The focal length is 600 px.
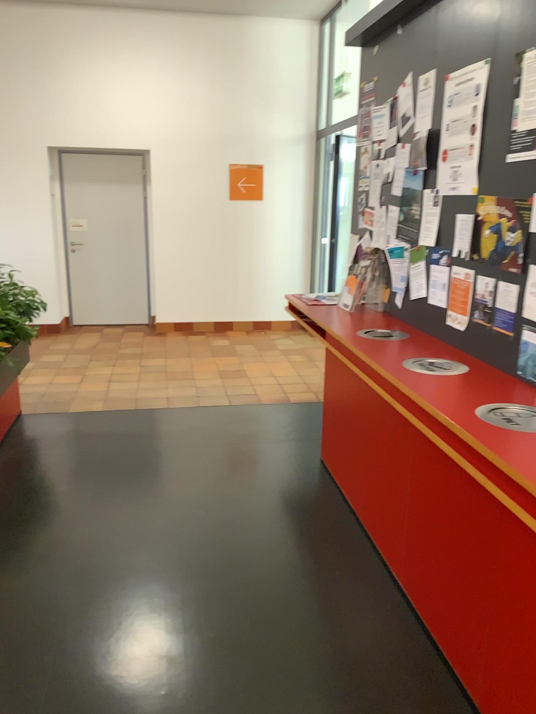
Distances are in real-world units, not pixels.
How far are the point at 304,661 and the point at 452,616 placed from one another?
551mm

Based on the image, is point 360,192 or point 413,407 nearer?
point 413,407

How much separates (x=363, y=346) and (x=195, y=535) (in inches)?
48.8

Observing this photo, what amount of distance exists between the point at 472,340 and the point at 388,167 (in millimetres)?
1449

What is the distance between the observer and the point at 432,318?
10.7ft

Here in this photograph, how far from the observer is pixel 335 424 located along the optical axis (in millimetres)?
3275

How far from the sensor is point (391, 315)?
142 inches

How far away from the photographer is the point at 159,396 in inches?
192

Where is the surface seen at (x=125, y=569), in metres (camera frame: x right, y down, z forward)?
(-0.62, 0.97, 2.63)

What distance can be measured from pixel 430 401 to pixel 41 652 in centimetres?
167

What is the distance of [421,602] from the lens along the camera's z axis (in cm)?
226

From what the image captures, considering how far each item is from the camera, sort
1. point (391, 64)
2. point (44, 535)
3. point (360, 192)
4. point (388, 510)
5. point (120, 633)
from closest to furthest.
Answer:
point (120, 633) → point (388, 510) → point (44, 535) → point (391, 64) → point (360, 192)

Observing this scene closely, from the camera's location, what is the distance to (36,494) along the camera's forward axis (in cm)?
329

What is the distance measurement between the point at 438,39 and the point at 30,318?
317 cm

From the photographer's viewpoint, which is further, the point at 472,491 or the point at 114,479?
the point at 114,479

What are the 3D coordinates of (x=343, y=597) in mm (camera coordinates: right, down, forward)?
(316, 1025, 2467)

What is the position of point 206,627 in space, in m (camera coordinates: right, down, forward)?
(-0.23, 1.07, 2.28)

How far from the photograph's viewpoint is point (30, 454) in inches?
149

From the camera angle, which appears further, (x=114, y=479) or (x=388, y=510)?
(x=114, y=479)

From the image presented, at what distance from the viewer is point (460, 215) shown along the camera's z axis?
2.81 metres

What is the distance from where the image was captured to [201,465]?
3.65 m

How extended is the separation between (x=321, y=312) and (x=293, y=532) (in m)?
1.47

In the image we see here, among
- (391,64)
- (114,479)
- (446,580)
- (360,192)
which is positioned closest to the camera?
(446,580)
